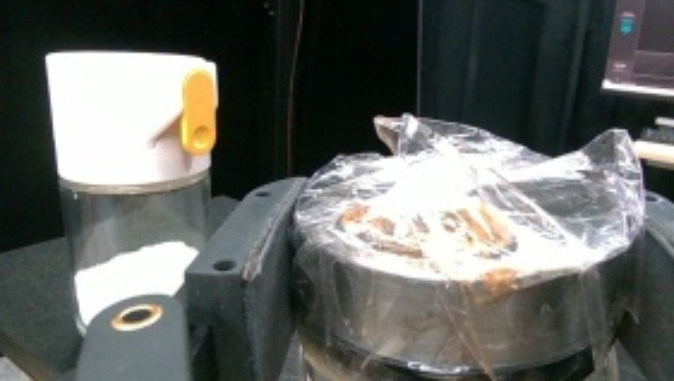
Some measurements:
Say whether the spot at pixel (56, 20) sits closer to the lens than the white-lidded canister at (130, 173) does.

No

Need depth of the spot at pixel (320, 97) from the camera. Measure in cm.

154.9cm

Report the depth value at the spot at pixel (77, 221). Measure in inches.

8.8in

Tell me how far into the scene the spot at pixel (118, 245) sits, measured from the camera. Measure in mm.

223mm

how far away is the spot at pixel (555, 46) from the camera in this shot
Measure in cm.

189.6cm

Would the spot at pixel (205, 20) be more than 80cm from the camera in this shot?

Yes

